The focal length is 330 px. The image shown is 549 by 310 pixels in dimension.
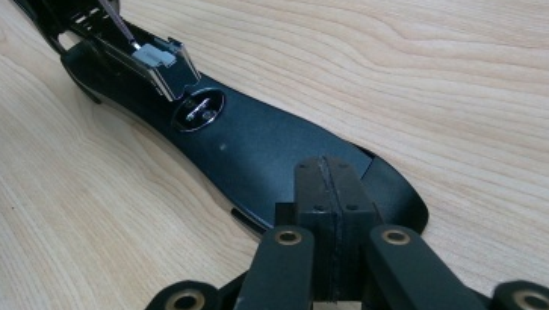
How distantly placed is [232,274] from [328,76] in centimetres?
10.9

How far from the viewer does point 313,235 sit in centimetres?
7.3

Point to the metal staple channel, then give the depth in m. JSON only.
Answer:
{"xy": [155, 59], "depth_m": 0.140}

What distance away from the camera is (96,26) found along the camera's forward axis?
0.545ft

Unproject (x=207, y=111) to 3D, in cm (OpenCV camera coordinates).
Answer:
(-3.1, -2.1, 15.8)

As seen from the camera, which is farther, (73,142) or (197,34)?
(197,34)

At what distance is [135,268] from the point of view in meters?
0.135

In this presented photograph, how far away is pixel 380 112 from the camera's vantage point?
14.9cm

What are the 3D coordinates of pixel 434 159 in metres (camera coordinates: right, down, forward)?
(0.064, 0.002, 0.128)

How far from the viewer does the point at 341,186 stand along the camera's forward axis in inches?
3.21

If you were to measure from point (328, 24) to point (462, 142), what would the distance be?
4.34 inches

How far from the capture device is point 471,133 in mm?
131

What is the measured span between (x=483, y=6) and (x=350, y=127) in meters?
0.108

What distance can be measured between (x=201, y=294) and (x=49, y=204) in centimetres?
14.9

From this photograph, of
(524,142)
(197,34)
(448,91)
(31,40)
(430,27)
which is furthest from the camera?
(31,40)

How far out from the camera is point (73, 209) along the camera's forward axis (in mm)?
163

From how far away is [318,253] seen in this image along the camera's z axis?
74 millimetres

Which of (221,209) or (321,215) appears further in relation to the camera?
(221,209)
